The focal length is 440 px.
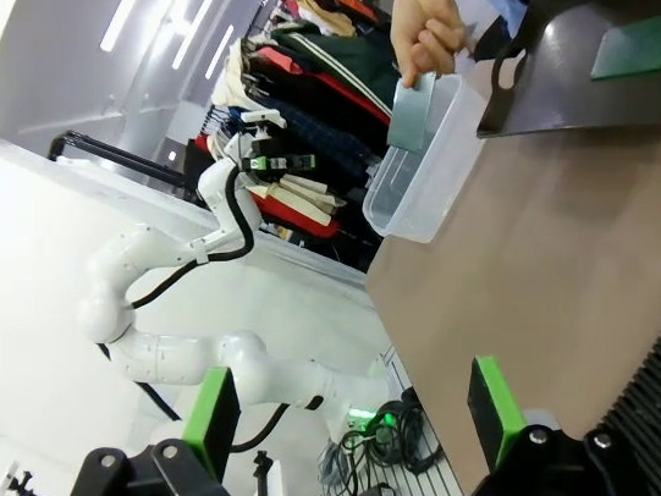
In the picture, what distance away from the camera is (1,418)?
7.027ft

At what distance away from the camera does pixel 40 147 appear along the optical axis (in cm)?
242.9

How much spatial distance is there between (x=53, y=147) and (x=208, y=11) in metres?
4.04

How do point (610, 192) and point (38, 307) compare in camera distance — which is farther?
point (38, 307)

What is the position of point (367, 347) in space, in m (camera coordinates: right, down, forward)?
(0.186, 0.510, 2.212)

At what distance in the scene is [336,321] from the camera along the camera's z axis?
7.025 feet

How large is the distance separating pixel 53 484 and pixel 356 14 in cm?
407.8

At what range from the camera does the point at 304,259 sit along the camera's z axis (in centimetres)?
234.1

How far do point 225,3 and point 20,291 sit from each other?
530.0 centimetres

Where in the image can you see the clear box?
(424, 176)

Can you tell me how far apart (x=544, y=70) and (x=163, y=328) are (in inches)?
77.44

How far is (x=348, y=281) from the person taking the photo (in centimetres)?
227.8

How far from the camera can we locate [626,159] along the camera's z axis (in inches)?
16.59

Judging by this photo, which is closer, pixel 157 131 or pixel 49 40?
pixel 49 40

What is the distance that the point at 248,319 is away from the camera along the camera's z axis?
207.3cm

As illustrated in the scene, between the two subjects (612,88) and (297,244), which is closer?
(612,88)

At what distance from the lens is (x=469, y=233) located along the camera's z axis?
0.70m

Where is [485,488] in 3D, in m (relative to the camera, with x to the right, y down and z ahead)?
(0.037, 0.058, 0.091)
